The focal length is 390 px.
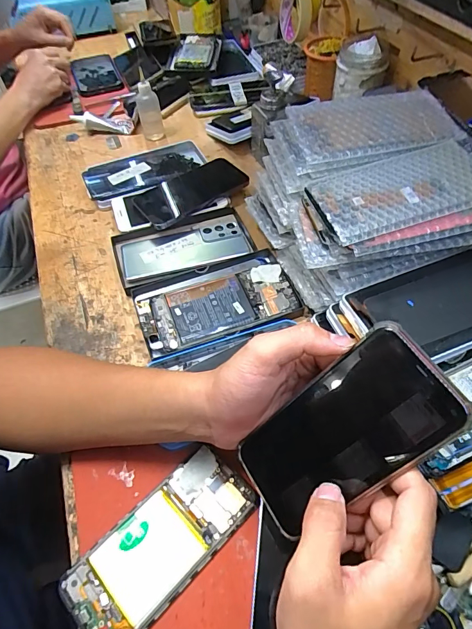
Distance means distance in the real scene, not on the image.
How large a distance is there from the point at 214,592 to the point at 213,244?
383 mm

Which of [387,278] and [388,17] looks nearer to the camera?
[387,278]

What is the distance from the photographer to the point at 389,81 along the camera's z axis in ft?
1.943

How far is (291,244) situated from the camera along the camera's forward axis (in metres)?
0.451

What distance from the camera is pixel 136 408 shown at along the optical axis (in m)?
0.301

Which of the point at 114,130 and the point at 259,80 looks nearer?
the point at 114,130

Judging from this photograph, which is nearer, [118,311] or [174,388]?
[174,388]

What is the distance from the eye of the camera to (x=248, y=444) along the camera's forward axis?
0.947 ft

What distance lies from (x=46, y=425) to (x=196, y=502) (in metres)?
0.140

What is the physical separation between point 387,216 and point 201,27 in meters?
0.876

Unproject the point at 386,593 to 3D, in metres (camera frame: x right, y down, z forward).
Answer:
(0.075, 0.138, 0.189)

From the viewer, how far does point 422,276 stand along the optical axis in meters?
0.403

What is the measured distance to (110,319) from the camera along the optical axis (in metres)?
0.457

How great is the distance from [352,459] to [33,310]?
2.806 ft

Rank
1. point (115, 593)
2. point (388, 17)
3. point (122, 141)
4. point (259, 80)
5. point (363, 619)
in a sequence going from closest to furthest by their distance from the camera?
point (363, 619)
point (115, 593)
point (388, 17)
point (122, 141)
point (259, 80)

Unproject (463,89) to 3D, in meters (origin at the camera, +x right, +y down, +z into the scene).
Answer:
(0.282, -0.278, 0.482)

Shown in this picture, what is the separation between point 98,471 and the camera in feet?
1.133

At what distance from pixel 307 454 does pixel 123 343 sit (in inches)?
10.03

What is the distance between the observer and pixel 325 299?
0.408m

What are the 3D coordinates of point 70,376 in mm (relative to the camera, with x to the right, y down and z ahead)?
(-139, 52, 326)

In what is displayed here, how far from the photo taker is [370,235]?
342 mm

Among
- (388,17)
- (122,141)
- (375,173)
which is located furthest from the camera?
(122,141)

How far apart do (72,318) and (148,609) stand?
30.7cm
